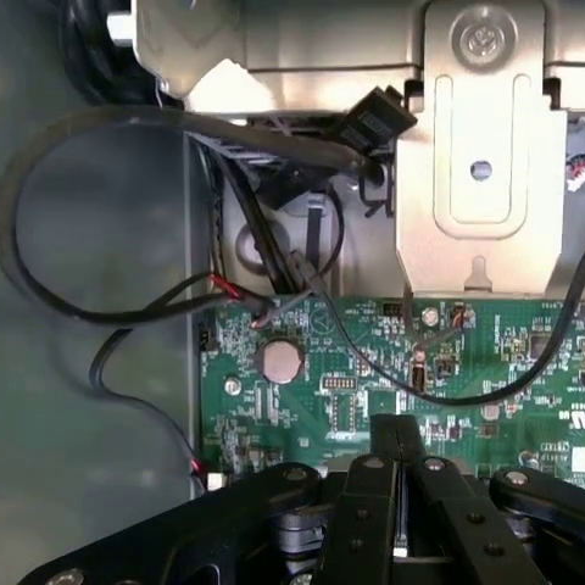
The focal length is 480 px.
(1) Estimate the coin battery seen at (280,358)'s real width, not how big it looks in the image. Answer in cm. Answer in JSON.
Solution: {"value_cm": 2.2}
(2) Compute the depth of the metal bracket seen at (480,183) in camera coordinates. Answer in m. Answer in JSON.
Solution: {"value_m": 0.139}
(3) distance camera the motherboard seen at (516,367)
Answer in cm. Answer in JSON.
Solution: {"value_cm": 22.5}
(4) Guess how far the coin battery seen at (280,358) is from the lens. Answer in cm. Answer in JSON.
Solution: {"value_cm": 22.8}
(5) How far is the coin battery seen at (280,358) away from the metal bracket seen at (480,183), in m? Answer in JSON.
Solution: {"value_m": 0.130}
